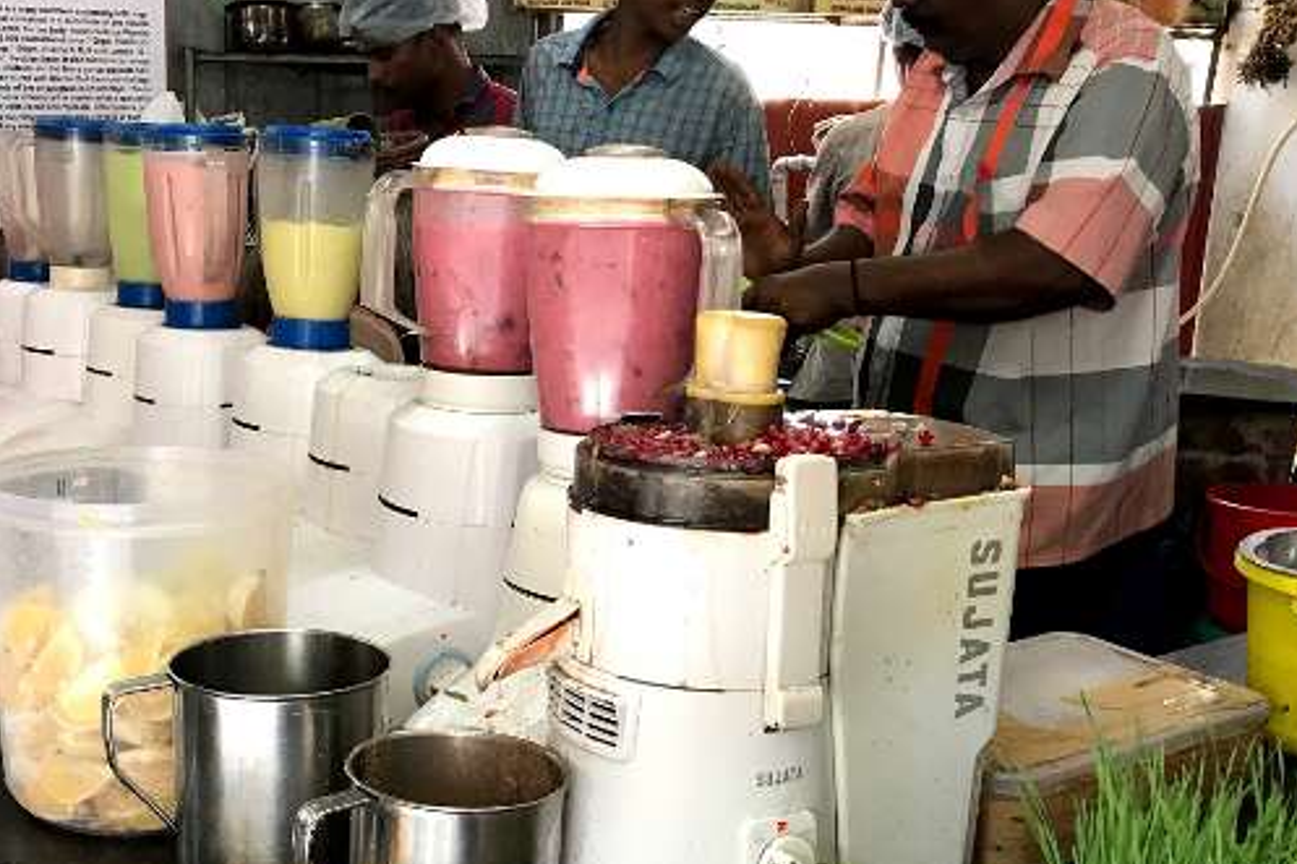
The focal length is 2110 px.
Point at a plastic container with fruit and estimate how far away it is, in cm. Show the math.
Location: (116, 606)
Endpoints: (32, 813), (178, 450)
Span in pixels = sqrt((178 - 32)^2 + (813 - 450)^2) = 391 px
Real span ≈ 23.5 cm
Distance from the camera = focal length * real span / span in pixels = 2110 * 23.5 / 391 = 126.8 cm
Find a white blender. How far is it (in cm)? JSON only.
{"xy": [771, 669], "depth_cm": 106.6}
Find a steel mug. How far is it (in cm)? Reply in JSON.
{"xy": [447, 862], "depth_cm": 105.4}
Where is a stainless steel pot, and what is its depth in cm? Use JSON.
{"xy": [257, 747], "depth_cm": 114.4}
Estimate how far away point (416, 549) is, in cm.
138.2
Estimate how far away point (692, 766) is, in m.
1.072
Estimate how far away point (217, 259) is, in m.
1.879
